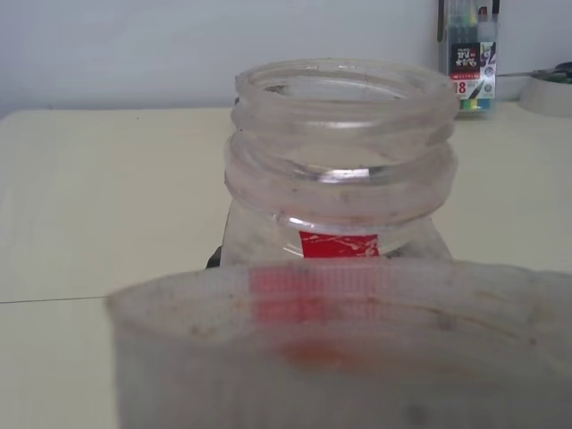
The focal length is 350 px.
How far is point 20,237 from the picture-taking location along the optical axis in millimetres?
266

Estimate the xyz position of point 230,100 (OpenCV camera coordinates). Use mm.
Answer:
(-81, -168, 512)

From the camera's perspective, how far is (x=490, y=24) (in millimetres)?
455

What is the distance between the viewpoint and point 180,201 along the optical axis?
12.12 inches

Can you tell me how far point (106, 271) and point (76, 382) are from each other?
0.080 m

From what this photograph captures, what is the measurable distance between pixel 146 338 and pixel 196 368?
0.100ft

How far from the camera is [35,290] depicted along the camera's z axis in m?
0.222

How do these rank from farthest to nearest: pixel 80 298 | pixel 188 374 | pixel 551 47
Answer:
pixel 551 47
pixel 80 298
pixel 188 374

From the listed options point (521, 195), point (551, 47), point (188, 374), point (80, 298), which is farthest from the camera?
point (551, 47)

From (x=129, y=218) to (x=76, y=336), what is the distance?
4.47 inches

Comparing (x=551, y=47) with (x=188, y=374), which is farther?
(x=551, y=47)

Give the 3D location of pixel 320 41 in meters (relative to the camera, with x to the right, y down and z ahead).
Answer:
(0.047, -0.241, 0.483)

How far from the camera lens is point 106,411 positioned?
6.36 inches

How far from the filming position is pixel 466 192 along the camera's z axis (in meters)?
0.318

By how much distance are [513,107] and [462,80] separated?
12.7 centimetres

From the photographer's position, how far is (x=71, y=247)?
25.7 cm

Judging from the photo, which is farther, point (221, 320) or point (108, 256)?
point (108, 256)

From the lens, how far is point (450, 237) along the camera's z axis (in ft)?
0.871

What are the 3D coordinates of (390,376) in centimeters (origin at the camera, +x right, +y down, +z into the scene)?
(4.8, 7.4, 16.2)

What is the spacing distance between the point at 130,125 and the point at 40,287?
28.1 centimetres

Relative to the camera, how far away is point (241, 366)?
0.520 ft

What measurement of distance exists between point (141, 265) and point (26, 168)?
217 mm

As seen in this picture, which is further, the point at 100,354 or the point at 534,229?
the point at 534,229
